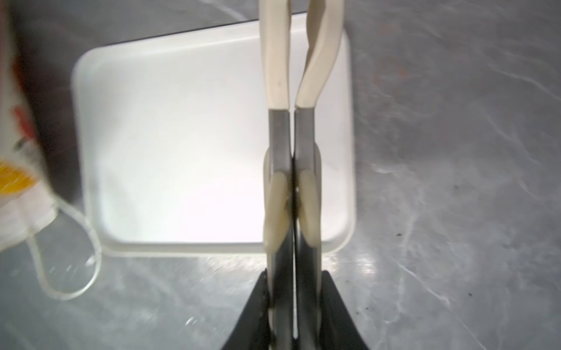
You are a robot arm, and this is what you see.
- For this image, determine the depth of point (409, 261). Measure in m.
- In this image, the depth of point (409, 261) is roughly 0.200 m.
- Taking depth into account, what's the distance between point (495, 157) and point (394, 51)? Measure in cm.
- The 3D distance between point (495, 157) and point (394, 51) comes to 13.5 cm.
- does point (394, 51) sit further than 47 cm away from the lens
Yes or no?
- No
